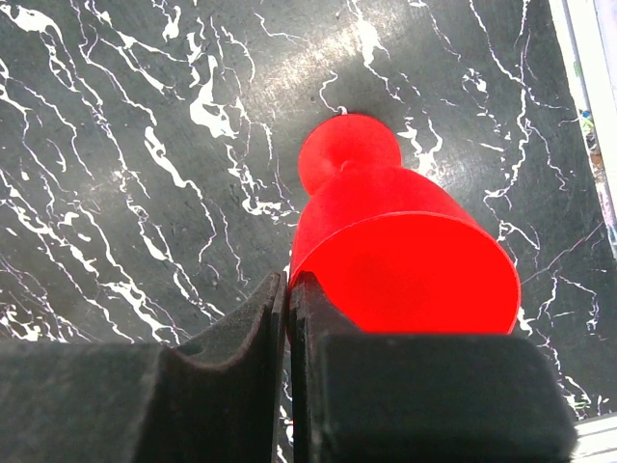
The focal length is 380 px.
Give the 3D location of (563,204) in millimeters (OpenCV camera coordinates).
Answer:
(195, -23, 288)

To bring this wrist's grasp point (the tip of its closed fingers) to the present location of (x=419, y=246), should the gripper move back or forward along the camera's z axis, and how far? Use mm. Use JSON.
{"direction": "forward", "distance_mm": 29}

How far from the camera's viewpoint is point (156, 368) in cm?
3.6

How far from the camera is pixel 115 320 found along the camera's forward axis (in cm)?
36.9

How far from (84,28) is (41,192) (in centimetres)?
14.1

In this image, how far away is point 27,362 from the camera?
32mm

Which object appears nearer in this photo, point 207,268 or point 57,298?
point 207,268

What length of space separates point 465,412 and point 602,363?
41.6 centimetres

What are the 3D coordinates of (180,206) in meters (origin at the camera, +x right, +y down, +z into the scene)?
(-0.107, -0.023, 0.316)

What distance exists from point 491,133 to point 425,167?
0.051m

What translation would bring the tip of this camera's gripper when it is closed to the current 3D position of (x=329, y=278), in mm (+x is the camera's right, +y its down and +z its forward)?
(18, 4, 32)

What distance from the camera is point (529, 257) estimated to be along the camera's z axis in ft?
1.008

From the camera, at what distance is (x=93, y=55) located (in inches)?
10.80

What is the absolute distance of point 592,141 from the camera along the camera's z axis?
0.269 m

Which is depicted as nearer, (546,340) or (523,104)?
(523,104)

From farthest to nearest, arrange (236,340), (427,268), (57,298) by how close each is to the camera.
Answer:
(57,298) > (427,268) > (236,340)

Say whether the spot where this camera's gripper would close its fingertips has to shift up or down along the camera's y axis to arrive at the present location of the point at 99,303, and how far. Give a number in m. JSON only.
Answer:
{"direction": "down", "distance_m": 0.049}

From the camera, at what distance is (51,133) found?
0.985ft

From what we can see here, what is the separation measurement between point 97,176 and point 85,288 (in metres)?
0.116

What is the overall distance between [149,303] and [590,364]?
412mm

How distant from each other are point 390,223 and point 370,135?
0.102 m

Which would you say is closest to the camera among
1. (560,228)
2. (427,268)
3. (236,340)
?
(236,340)

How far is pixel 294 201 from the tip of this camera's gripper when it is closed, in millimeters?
162

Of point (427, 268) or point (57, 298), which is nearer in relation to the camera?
point (427, 268)

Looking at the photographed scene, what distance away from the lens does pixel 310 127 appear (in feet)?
0.924

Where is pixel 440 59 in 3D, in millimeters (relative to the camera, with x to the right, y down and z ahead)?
(89, -120, 257)

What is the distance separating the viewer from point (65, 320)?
14.75 inches
